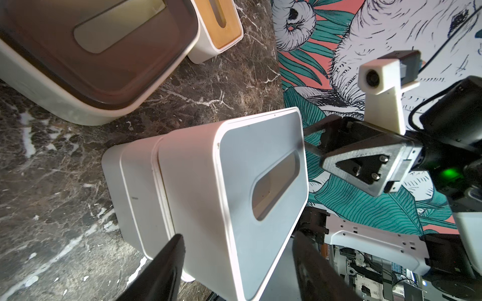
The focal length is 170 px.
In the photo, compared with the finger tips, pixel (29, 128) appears higher.
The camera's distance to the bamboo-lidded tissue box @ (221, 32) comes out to 11.9 in.
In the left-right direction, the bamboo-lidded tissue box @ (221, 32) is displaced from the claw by 1.0 in left.
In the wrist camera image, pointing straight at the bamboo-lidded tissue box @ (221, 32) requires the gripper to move up.
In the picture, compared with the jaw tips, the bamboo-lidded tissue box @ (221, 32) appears higher.
